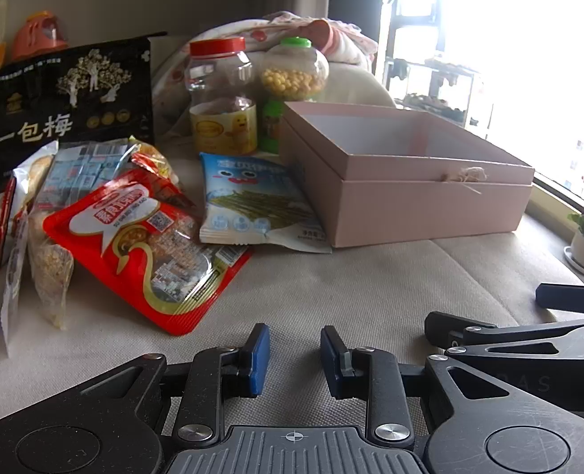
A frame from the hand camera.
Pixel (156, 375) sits 80 millimeters from the camera.
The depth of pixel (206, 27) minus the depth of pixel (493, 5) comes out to -755 millimeters.
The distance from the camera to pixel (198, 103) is 369 millimeters.
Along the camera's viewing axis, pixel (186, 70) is 349 millimeters out.
